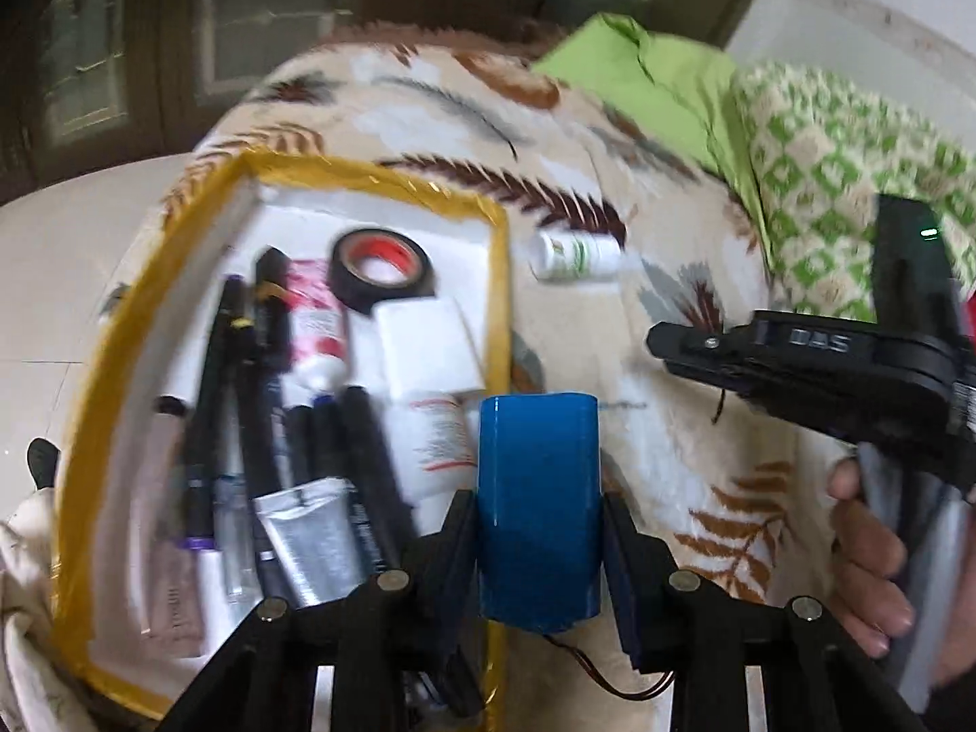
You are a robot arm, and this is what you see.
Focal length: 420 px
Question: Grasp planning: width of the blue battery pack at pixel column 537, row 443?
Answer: 3.2 cm.

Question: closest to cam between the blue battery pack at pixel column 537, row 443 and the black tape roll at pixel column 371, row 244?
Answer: The blue battery pack.

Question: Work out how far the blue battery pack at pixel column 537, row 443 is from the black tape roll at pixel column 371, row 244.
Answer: 18.0 cm.

